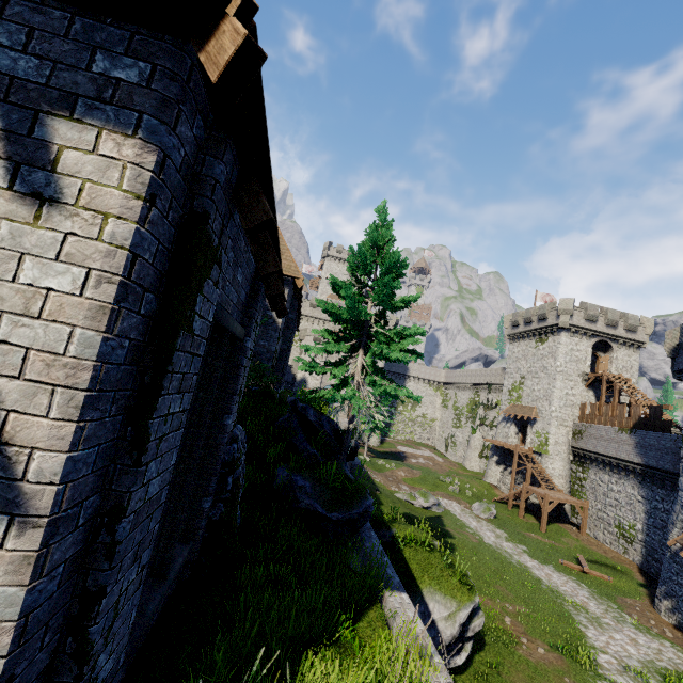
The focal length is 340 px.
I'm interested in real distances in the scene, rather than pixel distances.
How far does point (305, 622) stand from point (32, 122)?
22.7 ft

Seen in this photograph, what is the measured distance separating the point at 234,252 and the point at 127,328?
275 cm

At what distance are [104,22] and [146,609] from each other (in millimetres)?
5704

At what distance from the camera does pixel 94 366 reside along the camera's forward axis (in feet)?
7.01

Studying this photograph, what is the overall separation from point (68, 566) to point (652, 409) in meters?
36.7

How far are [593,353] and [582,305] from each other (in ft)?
19.5

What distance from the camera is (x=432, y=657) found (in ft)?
18.6

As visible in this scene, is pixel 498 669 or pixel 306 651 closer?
pixel 306 651

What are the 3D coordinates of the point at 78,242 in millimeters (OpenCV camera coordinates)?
(-1667, -626, 2164)

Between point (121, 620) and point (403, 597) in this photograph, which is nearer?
point (121, 620)

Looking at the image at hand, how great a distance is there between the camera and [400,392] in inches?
424

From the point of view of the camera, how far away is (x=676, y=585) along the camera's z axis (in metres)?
19.3

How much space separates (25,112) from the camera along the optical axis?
2205mm

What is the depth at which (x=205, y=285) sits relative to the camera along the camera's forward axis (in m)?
3.21

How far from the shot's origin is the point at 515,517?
32906 millimetres

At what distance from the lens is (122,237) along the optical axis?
7.30 feet

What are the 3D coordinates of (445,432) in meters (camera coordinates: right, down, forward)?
(20.22, 17.73, 66.38)

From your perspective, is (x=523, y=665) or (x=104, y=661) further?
(x=523, y=665)

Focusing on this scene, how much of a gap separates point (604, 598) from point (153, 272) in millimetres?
29153

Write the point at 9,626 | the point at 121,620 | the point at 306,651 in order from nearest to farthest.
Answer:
1. the point at 9,626
2. the point at 121,620
3. the point at 306,651

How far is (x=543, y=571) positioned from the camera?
22297 mm

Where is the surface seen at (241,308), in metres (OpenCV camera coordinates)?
(-1.84, -0.60, 6.29)

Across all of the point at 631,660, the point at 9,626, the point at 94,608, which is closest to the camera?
the point at 9,626
